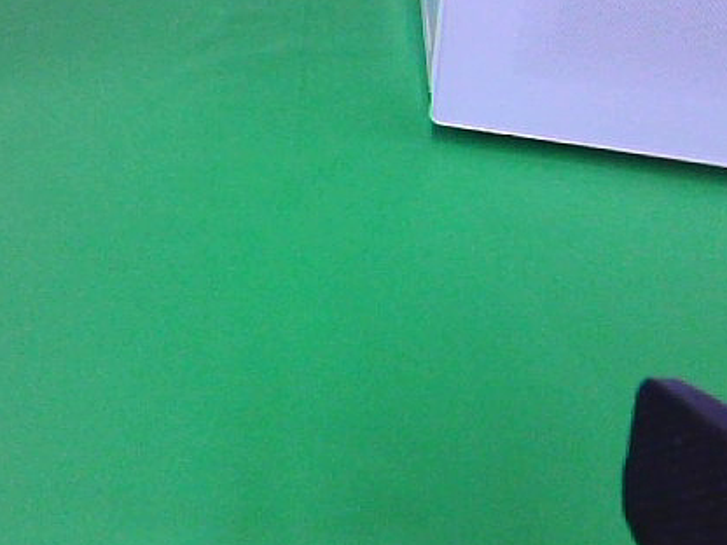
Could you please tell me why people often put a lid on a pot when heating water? A lid keeps heat and steam in, so the water boils sooner.
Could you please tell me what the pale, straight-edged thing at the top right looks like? It looks like a smooth, flat panel, though only part of it is in view.
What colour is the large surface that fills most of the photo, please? Bright green
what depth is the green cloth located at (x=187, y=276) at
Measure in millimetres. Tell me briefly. Somewhere near 469 mm.
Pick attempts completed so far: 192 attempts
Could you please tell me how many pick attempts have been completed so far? So far, 192 pick attempts have been completed.
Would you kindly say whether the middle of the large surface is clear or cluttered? The middle of the surface is clear, with nothing lying on it.
